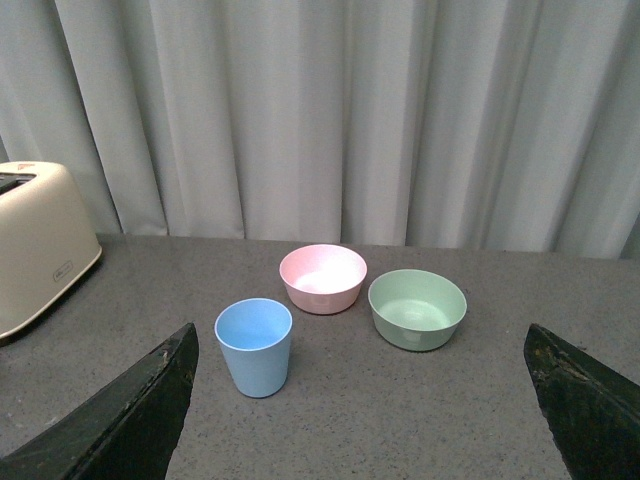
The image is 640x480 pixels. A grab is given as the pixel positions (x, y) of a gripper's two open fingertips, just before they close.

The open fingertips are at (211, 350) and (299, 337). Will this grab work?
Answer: Yes

